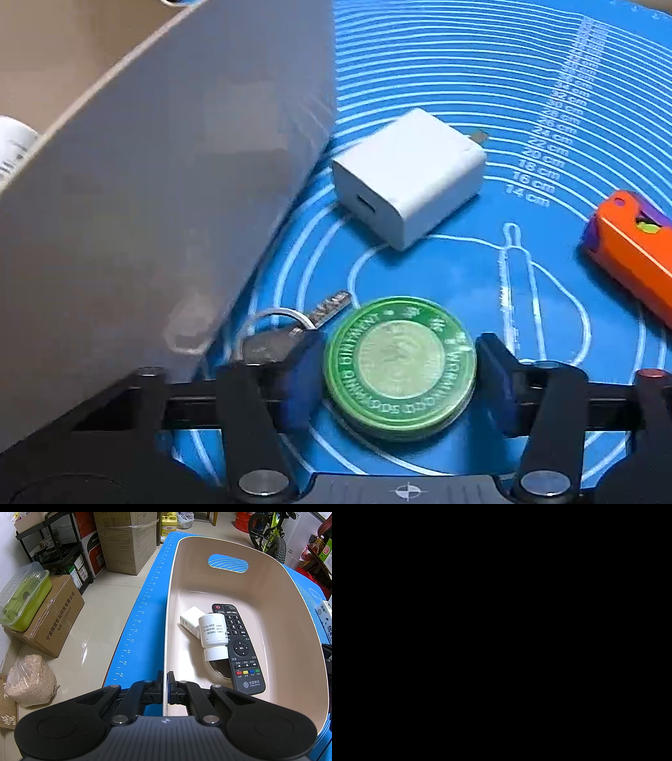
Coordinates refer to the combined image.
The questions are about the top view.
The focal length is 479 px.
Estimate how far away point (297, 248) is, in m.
0.202
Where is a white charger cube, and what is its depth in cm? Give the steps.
Pixel: (410, 175)
Opposite edges: (354, 216), (460, 131)
Apparent size = √((460 − 354)² + (216 − 131)²) = 136 px
True size ≈ 5.8 cm
Depth = focal length × true size / apparent size = 479 × 5.8 / 136 = 20.4 cm
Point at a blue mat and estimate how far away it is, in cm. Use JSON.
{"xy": [603, 73], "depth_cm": 28.6}
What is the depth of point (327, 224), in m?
0.210
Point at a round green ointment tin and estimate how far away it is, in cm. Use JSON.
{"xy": [401, 364], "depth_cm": 13.2}
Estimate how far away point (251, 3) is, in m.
0.119
